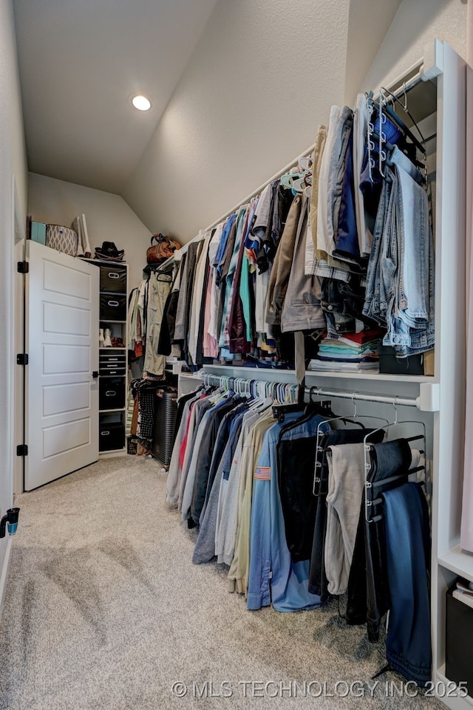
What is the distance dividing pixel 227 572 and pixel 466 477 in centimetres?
126

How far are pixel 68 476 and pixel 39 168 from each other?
10.2ft

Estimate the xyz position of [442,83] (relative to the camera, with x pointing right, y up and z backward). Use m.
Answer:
(0.66, 0.88, -1.06)

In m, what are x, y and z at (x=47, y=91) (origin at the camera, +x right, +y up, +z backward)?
(-1.37, 1.91, -2.39)

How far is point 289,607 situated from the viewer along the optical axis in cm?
145

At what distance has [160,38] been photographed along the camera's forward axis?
6.49 ft

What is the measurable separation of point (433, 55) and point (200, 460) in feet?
6.33

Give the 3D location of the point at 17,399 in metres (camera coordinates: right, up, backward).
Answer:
(-1.81, -0.37, -2.72)

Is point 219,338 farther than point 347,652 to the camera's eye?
Yes

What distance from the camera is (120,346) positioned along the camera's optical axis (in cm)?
376

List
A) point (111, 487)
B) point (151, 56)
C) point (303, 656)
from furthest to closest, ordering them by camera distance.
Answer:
point (111, 487)
point (151, 56)
point (303, 656)

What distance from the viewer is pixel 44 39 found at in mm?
2010

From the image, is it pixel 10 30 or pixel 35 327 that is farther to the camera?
pixel 35 327

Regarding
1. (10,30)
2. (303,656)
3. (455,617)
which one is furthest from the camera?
(10,30)

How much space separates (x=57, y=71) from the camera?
2.23 meters

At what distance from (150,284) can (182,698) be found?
3.06 metres

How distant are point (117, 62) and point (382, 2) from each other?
64.6 inches

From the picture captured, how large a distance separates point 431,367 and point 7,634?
194 cm

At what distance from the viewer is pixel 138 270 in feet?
13.7

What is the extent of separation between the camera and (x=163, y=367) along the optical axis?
11.5ft

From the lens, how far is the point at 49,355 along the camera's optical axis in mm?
2955

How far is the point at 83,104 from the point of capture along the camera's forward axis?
251 centimetres
